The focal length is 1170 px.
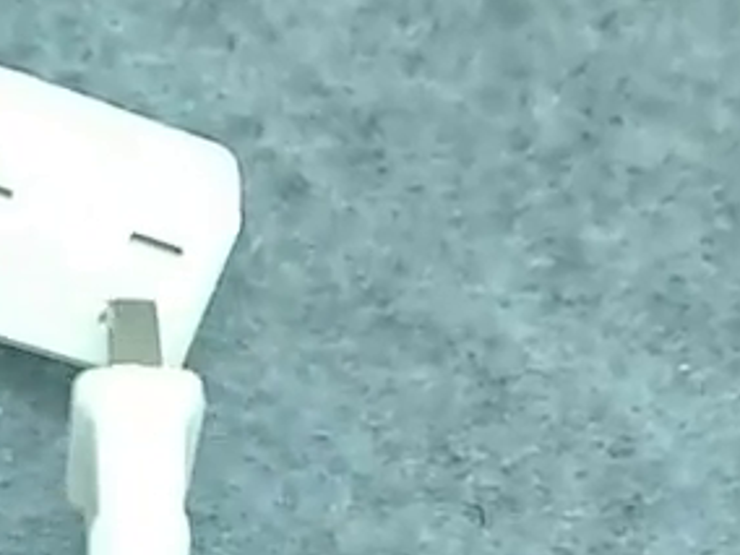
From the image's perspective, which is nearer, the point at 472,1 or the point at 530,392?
the point at 472,1

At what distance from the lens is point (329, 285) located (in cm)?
16.9

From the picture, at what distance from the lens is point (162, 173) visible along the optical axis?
13.8 cm

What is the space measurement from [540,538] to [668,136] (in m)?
0.07

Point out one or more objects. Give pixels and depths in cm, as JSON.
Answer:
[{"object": "white outlet block", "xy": [11, 204], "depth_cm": 13.7}, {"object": "white two-prong plug", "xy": [142, 472], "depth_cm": 13.0}]

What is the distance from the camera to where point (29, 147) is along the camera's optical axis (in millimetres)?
135

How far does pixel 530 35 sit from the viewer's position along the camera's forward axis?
6.13 inches

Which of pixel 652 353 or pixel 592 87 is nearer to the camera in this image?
pixel 592 87

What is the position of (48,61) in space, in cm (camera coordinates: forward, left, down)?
(14.9, 4.1, -2.8)

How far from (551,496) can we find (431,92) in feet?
0.23

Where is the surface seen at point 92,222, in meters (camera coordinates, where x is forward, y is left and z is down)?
(0.139, 0.033, -0.007)

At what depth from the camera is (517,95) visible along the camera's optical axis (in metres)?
0.16

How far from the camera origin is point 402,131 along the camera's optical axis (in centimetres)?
16.0

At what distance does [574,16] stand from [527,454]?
68 millimetres

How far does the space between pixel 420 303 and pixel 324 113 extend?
32mm

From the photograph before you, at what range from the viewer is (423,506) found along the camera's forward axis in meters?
0.19

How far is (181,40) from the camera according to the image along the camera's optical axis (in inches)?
5.93
